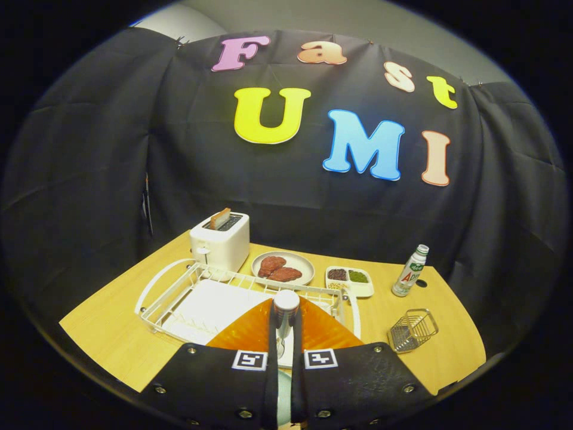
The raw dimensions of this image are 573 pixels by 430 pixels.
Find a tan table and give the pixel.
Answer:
[102,334]

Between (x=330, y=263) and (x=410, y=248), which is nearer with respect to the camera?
(x=330, y=263)

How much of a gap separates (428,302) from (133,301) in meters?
0.870

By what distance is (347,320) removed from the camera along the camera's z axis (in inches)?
16.00

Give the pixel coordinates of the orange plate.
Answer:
(317, 331)

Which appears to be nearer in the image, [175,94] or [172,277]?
[172,277]

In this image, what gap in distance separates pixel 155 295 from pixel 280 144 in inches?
30.30

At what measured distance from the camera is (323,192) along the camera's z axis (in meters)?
0.811

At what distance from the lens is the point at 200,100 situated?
0.736 meters

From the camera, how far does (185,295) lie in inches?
17.10

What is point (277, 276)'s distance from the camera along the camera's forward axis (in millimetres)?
552

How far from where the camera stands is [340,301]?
40.6cm

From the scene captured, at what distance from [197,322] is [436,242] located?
111.4 centimetres

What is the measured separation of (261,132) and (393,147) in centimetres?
58.8

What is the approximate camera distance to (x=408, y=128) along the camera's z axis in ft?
2.317

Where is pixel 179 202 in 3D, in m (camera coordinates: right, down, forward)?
(-0.543, -0.076, 0.894)

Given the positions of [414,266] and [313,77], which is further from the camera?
[313,77]

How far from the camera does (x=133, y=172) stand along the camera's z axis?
78.4cm

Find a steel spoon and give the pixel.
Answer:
(286,310)

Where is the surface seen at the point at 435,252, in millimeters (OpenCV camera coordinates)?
(814, 227, 823)

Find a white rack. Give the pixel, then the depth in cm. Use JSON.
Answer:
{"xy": [187, 292], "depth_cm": 44.2}
